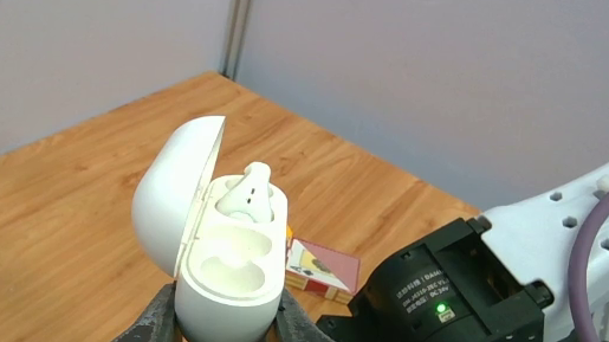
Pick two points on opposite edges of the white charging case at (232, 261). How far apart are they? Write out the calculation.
True size ≈ 5.2 cm
Edges: (173, 135), (265, 331)
Apparent size = √((265 - 173)² + (331 - 135)²) = 217 px
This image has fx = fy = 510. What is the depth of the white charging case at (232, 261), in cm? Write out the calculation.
Distance = focal length · true size / apparent size = 510 · 5.2 / 217 = 12.2 cm
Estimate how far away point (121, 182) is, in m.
0.69
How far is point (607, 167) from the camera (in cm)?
25.2
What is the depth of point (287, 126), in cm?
89.1
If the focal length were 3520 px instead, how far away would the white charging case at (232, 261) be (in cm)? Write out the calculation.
Distance = focal length · true size / apparent size = 3520 · 5.2 / 217 = 84.4 cm
